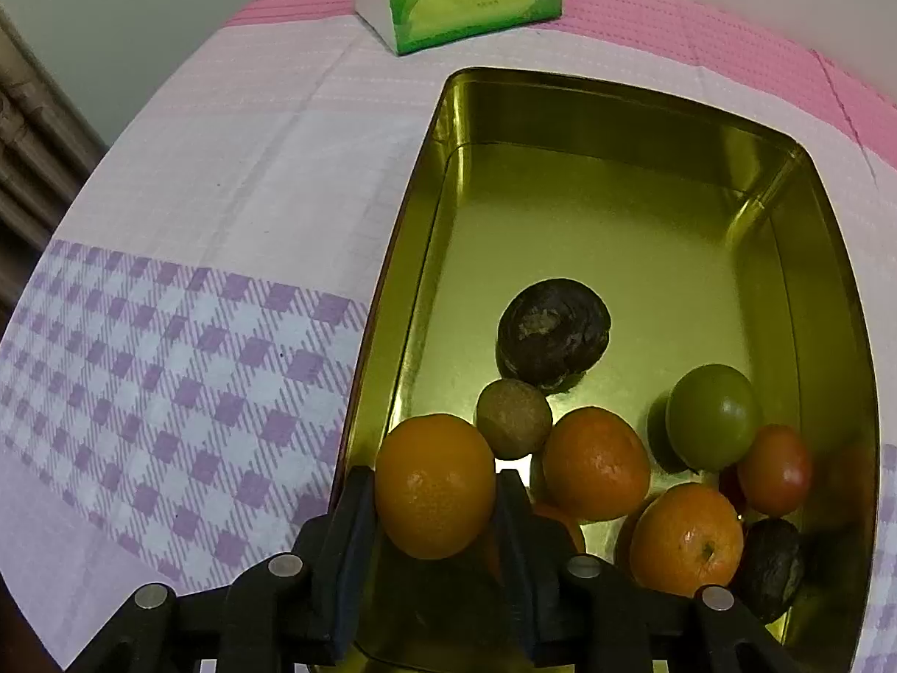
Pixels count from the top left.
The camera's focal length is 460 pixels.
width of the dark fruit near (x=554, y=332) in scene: 37 mm
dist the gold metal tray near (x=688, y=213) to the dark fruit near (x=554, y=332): 111 mm
